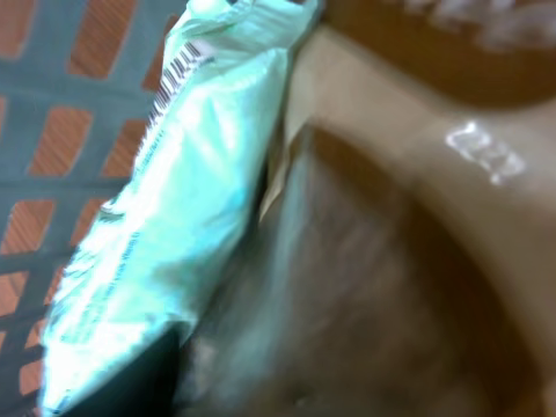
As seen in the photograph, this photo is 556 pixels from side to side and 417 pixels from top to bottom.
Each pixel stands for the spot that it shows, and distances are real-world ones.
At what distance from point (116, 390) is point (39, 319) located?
131mm

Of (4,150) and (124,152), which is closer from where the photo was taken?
(4,150)

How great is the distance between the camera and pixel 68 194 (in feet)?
0.427

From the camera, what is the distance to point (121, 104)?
0.120m

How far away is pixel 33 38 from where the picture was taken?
0.092 m

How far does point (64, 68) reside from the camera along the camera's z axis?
10.2 centimetres

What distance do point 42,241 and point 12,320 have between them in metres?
0.046

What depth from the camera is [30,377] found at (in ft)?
0.611

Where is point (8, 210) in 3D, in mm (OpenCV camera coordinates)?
(-84, 1, 120)

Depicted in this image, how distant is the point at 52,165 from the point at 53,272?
0.180 feet

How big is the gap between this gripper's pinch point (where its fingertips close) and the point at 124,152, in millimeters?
87

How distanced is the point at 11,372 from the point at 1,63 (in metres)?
0.150

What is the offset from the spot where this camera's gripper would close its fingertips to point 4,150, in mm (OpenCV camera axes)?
(-79, -50, 11)

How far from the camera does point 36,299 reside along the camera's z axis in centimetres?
15.7

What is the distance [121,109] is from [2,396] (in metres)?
0.154

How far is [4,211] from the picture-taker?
11.9 centimetres

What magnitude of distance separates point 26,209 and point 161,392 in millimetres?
85

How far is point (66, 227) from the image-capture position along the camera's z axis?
0.457 ft

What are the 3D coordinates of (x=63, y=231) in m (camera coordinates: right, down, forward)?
(-0.078, 0.008, 0.140)

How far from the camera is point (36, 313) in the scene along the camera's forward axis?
0.163 meters

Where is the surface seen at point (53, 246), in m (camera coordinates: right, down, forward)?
(-0.083, 0.014, 0.142)
